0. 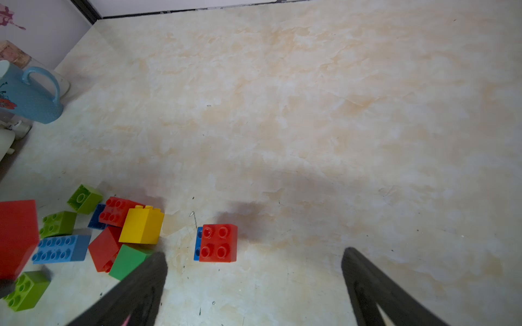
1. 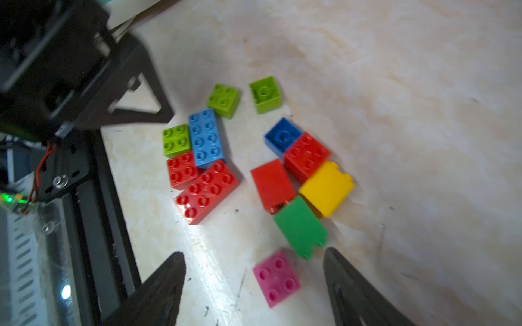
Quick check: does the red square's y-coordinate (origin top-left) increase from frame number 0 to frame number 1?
No.
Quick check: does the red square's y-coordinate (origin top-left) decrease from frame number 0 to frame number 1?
Yes.
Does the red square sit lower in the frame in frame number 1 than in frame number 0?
No.
